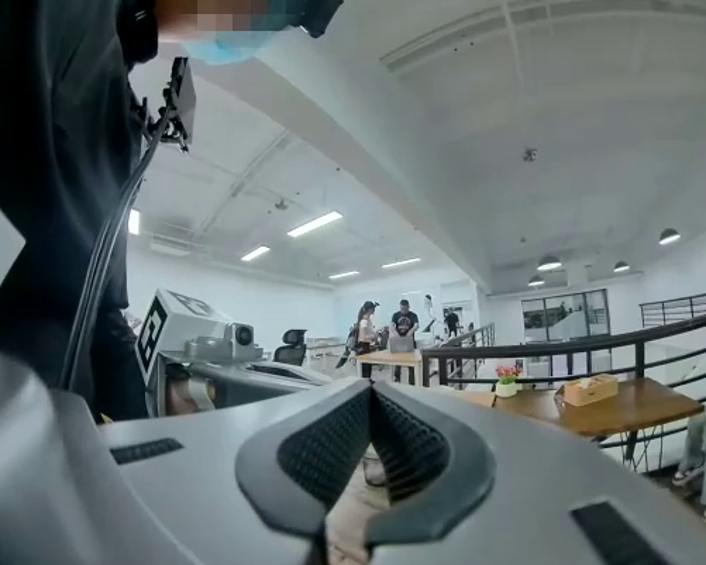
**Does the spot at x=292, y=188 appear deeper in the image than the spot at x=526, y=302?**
No

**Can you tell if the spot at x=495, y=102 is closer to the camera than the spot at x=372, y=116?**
No

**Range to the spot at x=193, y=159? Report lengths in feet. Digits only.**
9

